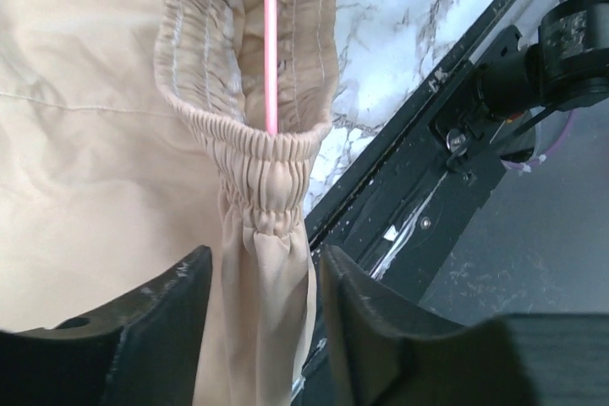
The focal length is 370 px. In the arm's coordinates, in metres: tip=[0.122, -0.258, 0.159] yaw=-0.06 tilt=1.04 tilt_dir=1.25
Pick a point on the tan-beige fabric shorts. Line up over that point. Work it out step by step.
Tan-beige fabric shorts: at (51, 169)
Spot straight below the gripper: (268, 253)
Offset right in the picture ≈ -0.102 m
Offset up in the picture ≈ 0.055 m
Picture right, in the arm's axes = (cos(yaw), sin(yaw)) = (cos(-0.06), sin(-0.06)) = (0.998, -0.060)
Picture up, in the arm's axes = (-sin(yaw), cos(yaw)) = (0.060, 0.998)
Move = offset right × picture right + offset up × picture up = -0.102 × (0.998, -0.060) + 0.055 × (0.060, 0.998) = (-0.098, 0.061) m
Target = tip + move = (0.122, -0.258) + (-0.098, 0.061) = (0.024, -0.197) m
Distance to move = √((-0.098)² + 0.061²) = 0.115 m
Lined up before the move (within 0.02 m)? 0.115 ≥ 0.02, so no
